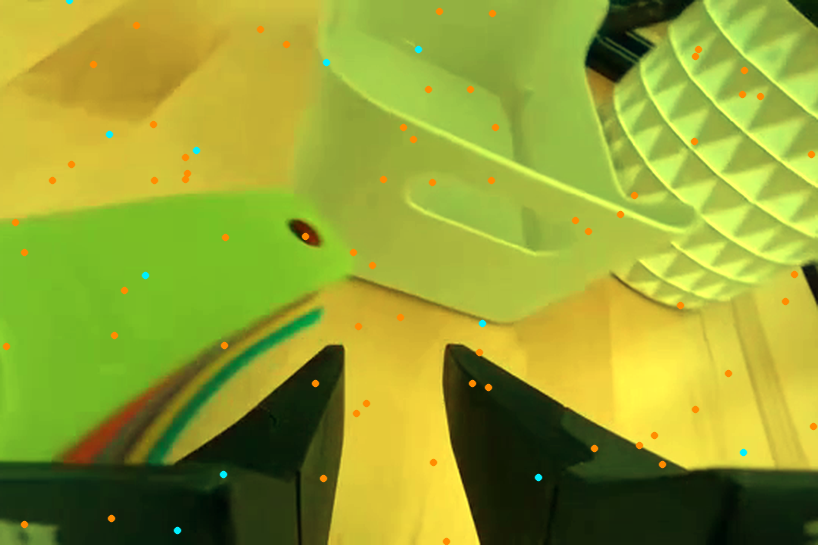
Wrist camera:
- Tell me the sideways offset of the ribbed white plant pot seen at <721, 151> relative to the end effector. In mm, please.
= right by 149
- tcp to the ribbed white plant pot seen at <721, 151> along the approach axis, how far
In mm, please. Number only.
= 117
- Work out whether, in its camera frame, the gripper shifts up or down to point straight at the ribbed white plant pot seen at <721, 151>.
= up
